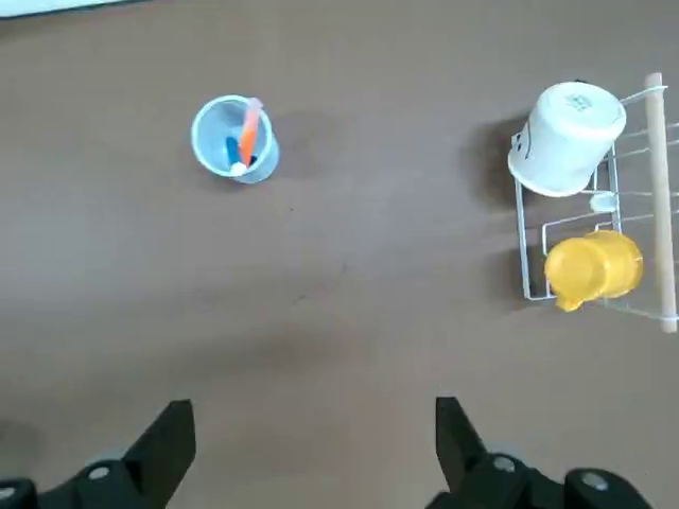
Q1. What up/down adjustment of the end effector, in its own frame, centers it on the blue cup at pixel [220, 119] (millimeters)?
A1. For the arm to point straight at the blue cup at pixel [220, 119], its up/down shift in gripper coordinates is 177 millimeters up.

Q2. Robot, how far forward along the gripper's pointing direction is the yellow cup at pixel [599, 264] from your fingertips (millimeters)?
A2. The yellow cup at pixel [599, 264] is 254 millimeters ahead.

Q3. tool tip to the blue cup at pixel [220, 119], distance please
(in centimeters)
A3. Roughly 41.4 centimeters.

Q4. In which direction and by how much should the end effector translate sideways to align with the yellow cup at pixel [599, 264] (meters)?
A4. Looks like 0.265 meters right.

